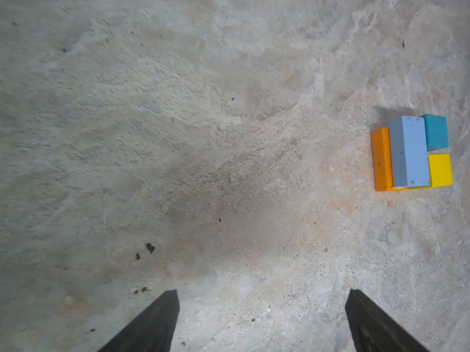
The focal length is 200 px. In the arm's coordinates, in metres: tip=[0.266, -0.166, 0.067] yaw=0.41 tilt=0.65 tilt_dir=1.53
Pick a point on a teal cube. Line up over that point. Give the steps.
Teal cube: at (436, 122)
Spot straight below the gripper: (235, 267)
Offset right in the image ≈ 0.190 m
Offset up in the image ≈ 0.120 m
Image right, in the arm's axes = (cos(yaw), sin(yaw)) = (cos(0.41), sin(0.41)) = (0.917, 0.399)
Image up, in the arm's axes = (-sin(yaw), cos(yaw)) = (-0.399, 0.917)
Move = offset right × image right + offset up × image up = 0.190 × (0.917, 0.399) + 0.120 × (-0.399, 0.917) = (0.126, 0.186) m
Target = tip + move = (0.266, -0.166) + (0.126, 0.186) = (0.392, 0.020) m
Length of the move = √(0.126² + 0.186²) = 0.225 m
Lined up before moving (within 0.02 m)? 0.225 ≥ 0.02, so no
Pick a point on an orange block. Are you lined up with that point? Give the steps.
Orange block: at (381, 135)
Spot straight below the gripper: (235, 267)
Offset right in the image ≈ 0.139 m
Offset up in the image ≈ 0.109 m
Image right, in the arm's axes = (cos(yaw), sin(yaw)) = (cos(0.41), sin(0.41)) = (0.917, 0.399)
Image up, in the arm's axes = (-sin(yaw), cos(yaw)) = (-0.399, 0.917)
Move = offset right × image right + offset up × image up = 0.139 × (0.917, 0.399) + 0.109 × (-0.399, 0.917) = (0.084, 0.155) m
Target = tip + move = (0.266, -0.166) + (0.084, 0.155) = (0.350, -0.011) m
Length of the move = √(0.084² + 0.155²) = 0.176 m
Lined up (within 0.02 m)? 0.176 ≥ 0.02, so no
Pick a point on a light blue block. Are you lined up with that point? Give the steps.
Light blue block: at (406, 127)
Spot straight below the gripper: (235, 267)
Offset right in the image ≈ 0.151 m
Offset up in the image ≈ 0.111 m
Image right, in the arm's axes = (cos(yaw), sin(yaw)) = (cos(0.41), sin(0.41)) = (0.917, 0.399)
Image up, in the arm's axes = (-sin(yaw), cos(yaw)) = (-0.399, 0.917)
Move = offset right × image right + offset up × image up = 0.151 × (0.917, 0.399) + 0.111 × (-0.399, 0.917) = (0.094, 0.162) m
Target = tip + move = (0.266, -0.166) + (0.094, 0.162) = (0.360, -0.004) m
Length of the move = √(0.094² + 0.162²) = 0.187 m
Lined up (within 0.02 m)? 0.187 ≥ 0.02, so no
